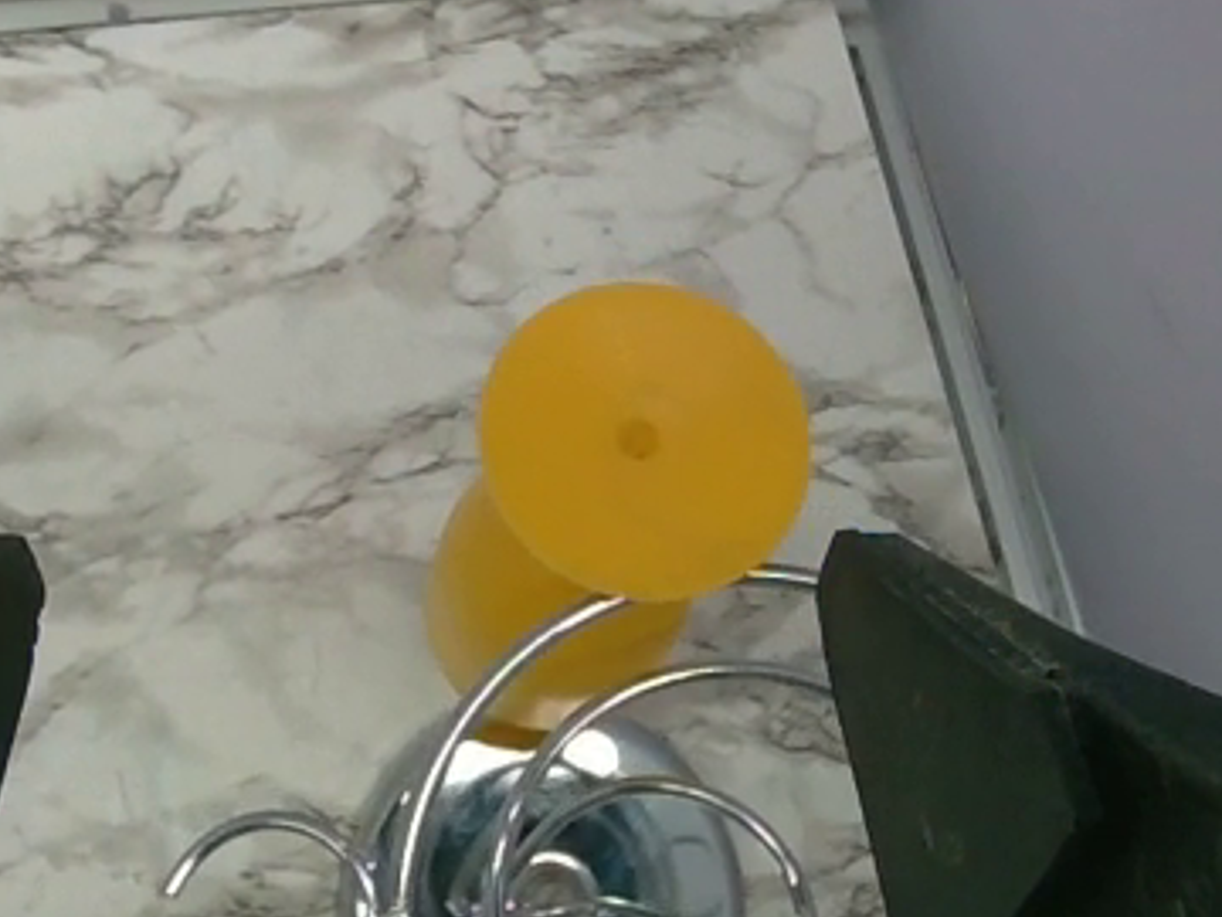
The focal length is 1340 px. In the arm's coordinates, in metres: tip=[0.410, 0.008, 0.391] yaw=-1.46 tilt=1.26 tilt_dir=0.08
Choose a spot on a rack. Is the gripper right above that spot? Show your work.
Rack: pixel (568, 915)
Going straight down, the gripper lands at: (381, 814)
Gap right in the picture ≈ 0.065 m
Gap up in the picture ≈ -0.036 m
Picture right, in the arm's axes = (cos(yaw), sin(yaw)) = (cos(-1.46), sin(-1.46)) = (0.111, -0.994)
Picture up, in the arm's axes = (-sin(yaw), cos(yaw)) = (0.994, 0.111)
Move = gap right * picture right + gap up * picture up = 0.065 * (0.111, -0.994) + (-0.036) * (0.994, 0.111) = (-0.029, -0.069) m
Goal = tip + move = (0.410, 0.008) + (-0.029, -0.069) = (0.381, -0.061) m
Distance to move = sqrt((-0.029)^2 + (-0.069)^2) = 0.075 m
Lined up (within 0.02 m)? 0.075 >= 0.02, so no
